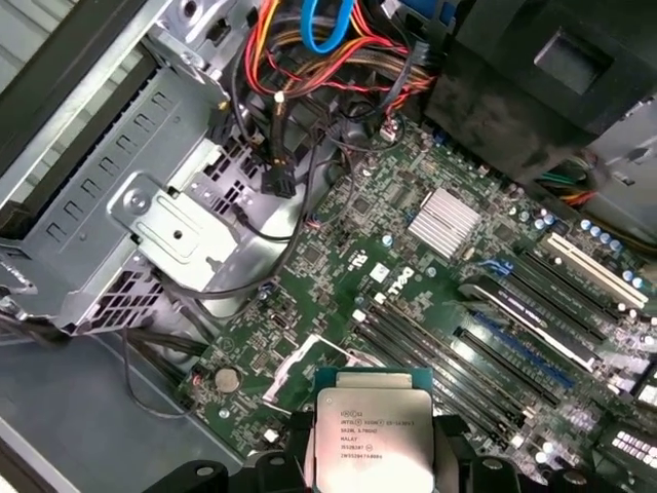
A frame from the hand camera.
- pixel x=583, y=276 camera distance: 0.325 m
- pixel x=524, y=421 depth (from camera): 0.312 m
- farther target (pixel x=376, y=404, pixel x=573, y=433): pixel x=573, y=433
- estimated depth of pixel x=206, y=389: 0.329 m
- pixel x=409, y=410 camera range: 0.142 m
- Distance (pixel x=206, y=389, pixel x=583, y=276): 0.319 m
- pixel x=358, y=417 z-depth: 0.144 m
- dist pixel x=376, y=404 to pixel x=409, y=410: 0.012 m
